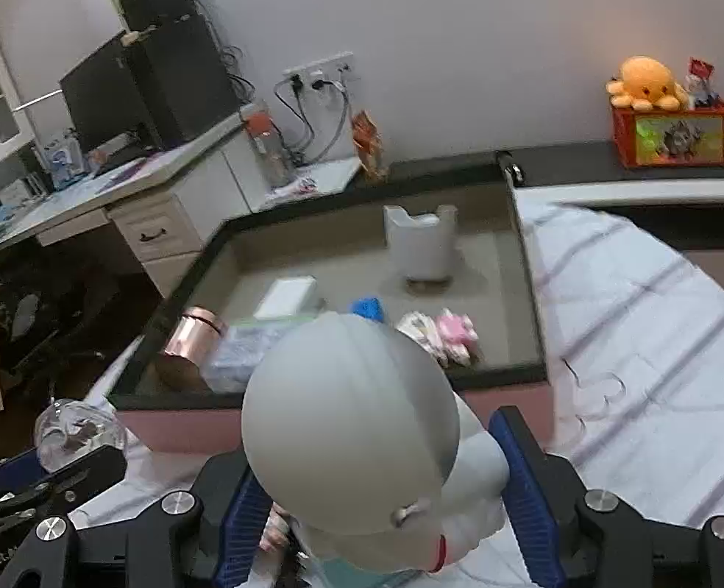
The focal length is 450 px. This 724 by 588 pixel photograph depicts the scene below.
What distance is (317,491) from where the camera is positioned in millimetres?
76

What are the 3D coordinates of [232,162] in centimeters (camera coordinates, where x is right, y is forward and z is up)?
(-40.1, 131.8, 40.4)

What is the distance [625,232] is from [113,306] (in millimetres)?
2548

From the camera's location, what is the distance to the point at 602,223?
33.8 centimetres

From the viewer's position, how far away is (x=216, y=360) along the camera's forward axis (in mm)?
303

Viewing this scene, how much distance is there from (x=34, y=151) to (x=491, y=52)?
7.551 feet

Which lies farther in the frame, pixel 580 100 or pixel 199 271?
pixel 580 100

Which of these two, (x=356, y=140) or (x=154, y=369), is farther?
(x=356, y=140)

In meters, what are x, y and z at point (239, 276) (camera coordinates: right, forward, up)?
(-0.125, 0.454, 0.018)

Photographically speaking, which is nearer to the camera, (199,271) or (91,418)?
(91,418)

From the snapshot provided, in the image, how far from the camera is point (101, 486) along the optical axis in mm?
166

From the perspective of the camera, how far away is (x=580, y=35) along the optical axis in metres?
1.000

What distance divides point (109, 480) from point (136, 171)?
49.52 inches

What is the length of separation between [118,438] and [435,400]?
17.3cm

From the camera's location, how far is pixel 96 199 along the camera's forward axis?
47.16 inches

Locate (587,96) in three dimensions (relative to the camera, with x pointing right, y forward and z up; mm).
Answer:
(640, 1102, 573)

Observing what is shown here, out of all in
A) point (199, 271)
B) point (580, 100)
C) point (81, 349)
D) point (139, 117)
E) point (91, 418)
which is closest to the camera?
point (91, 418)

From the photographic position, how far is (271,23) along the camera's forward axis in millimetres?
1247

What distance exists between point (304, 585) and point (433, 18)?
1324mm

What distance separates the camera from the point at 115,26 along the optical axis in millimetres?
1381

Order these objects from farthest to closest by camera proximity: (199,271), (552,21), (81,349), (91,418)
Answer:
(81,349), (552,21), (199,271), (91,418)

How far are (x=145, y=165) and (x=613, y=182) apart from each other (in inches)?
50.87

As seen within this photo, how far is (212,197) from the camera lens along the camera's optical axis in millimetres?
1238
